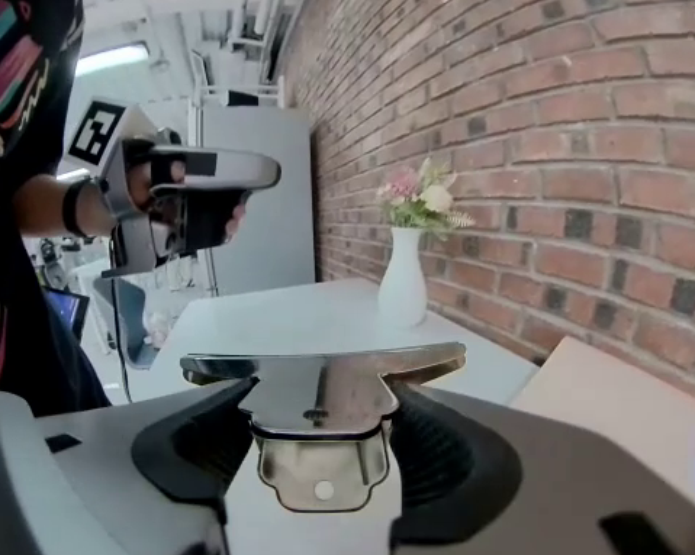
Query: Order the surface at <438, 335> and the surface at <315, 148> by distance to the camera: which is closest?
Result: the surface at <438, 335>
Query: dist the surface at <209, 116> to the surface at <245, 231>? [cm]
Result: about 56.7 centimeters
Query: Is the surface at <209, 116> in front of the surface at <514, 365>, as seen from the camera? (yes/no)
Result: no
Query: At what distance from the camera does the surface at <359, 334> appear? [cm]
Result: about 42.2 centimeters
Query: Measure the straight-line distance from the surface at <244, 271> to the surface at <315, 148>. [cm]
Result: about 77.3 centimeters
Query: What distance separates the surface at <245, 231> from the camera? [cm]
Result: about 94.5 centimeters
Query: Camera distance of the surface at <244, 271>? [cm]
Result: about 98.5 centimeters
